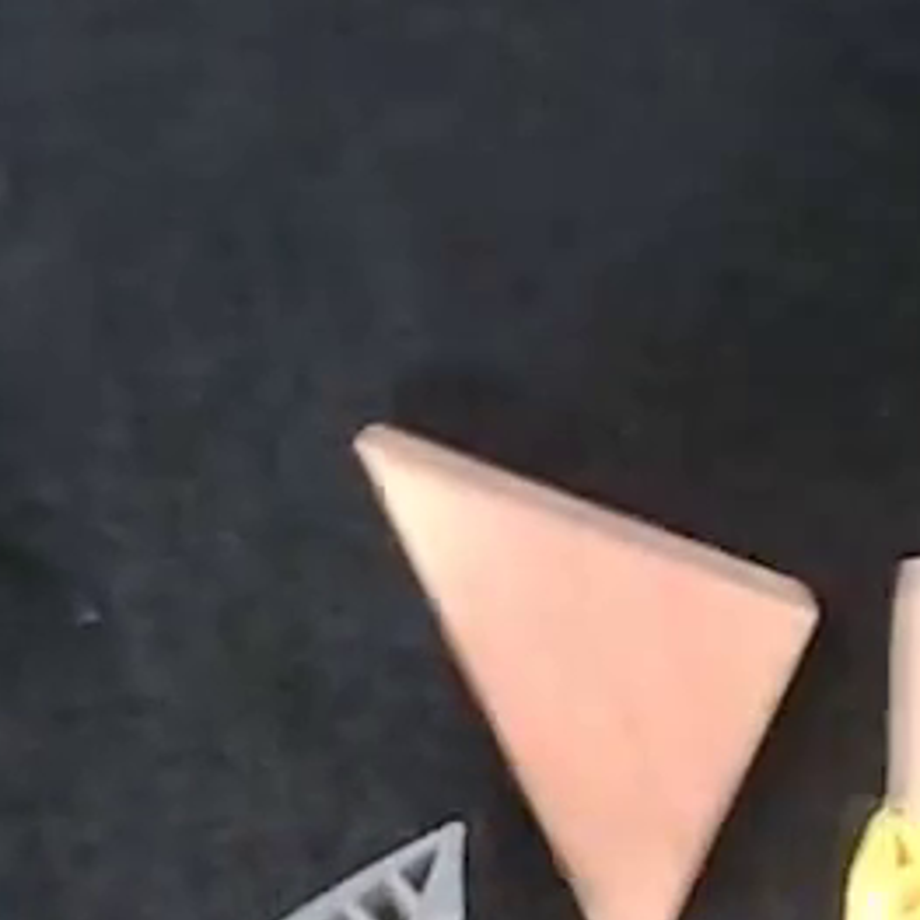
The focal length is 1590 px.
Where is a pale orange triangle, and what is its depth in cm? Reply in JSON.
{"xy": [603, 673], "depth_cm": 12.1}
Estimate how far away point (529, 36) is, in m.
0.109
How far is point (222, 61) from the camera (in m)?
0.110
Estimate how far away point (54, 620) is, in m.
0.120
